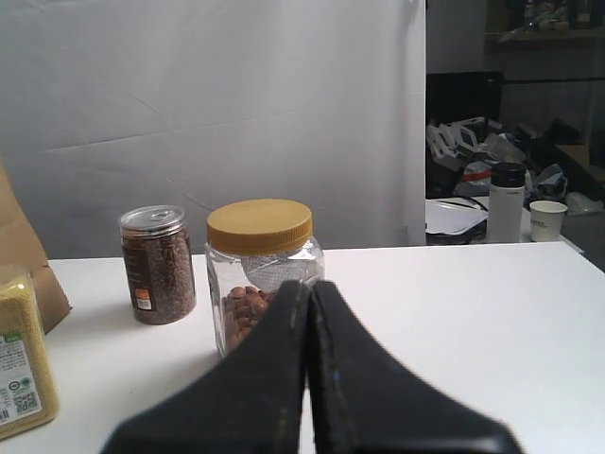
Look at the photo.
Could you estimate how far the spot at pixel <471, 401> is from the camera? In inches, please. 16.1 inches.
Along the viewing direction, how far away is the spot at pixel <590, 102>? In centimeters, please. 391.5 centimeters.
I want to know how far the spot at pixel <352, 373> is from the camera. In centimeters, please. 7.3 centimeters.
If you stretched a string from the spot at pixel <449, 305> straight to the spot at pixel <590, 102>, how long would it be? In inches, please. 163.4 inches.
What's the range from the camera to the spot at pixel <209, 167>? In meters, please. 0.930 meters.
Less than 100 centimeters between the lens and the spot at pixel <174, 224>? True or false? True.
